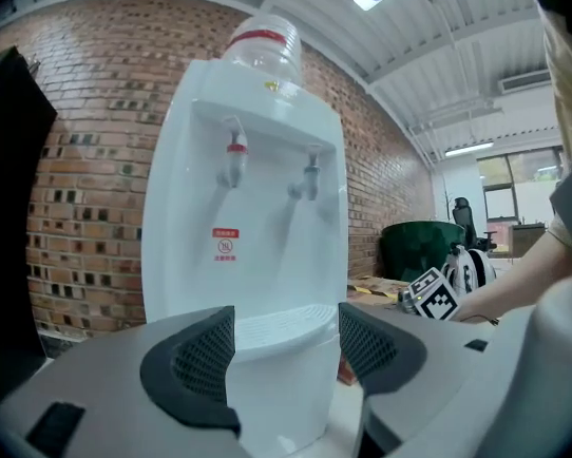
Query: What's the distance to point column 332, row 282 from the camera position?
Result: 26.6cm
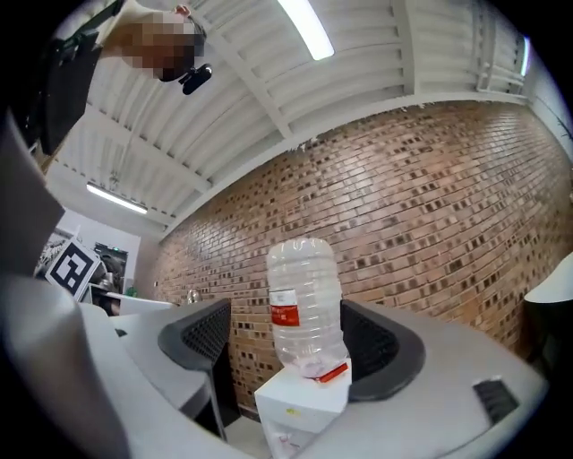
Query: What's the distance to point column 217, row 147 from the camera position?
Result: 152.8cm
